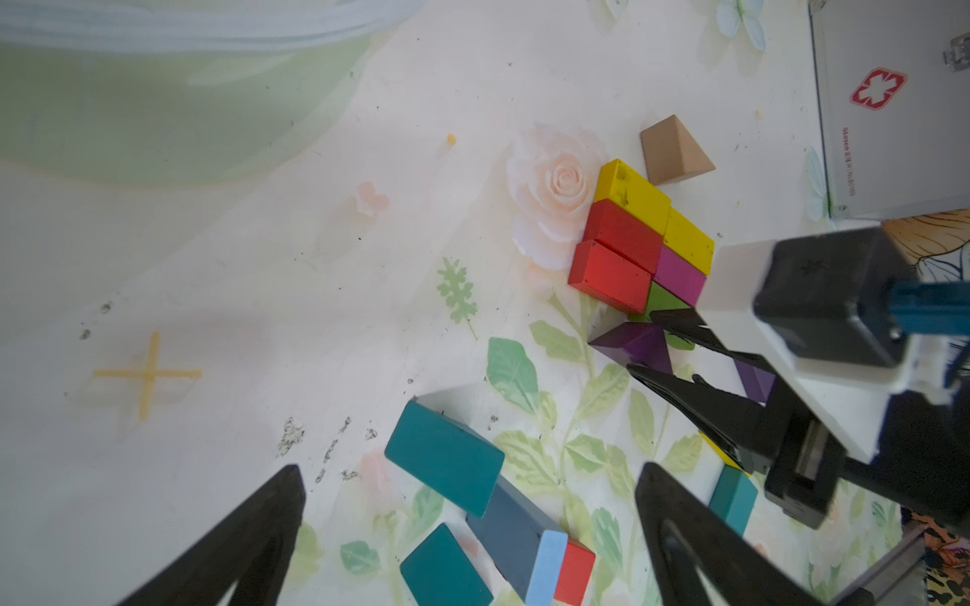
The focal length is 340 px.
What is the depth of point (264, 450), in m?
0.153
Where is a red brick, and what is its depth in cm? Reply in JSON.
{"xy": [604, 274], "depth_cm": 22.9}
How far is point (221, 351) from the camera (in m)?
0.148
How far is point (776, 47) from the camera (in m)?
0.378
